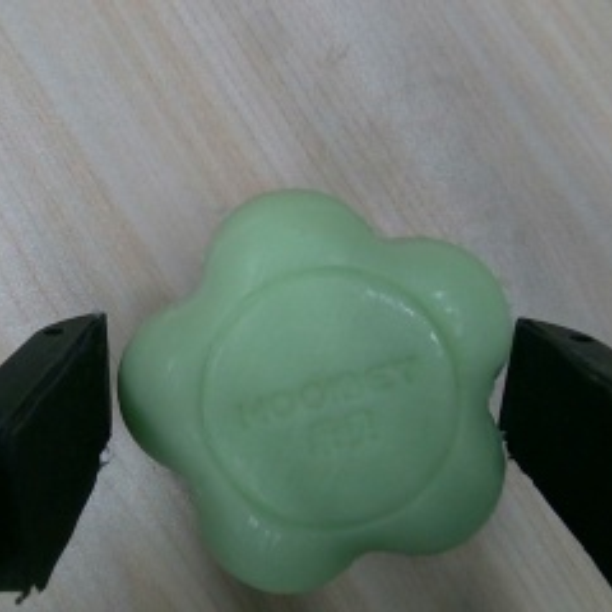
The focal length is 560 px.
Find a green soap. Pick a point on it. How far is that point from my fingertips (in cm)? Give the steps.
Where the fingertips would meet: pixel (295, 337), depth ≈ 11.2 cm
Green soap: pixel (307, 376), depth ≈ 8.0 cm
Ahead = object depth - fingertip depth = 8.0 - 11.2 = -3.2 cm
Right of the fingertips ≈ -0.1 cm
Down from the fingertips ≈ 0.4 cm
Straight-line distance = sqrt(ahead^2 + right^2 + down^2) = sqrt((-3.2)^2 + (-0.1)^2 + 0.4^2) = 3.2 cm
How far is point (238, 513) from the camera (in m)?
0.08
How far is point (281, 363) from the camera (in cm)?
8.0
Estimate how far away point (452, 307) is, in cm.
8.1
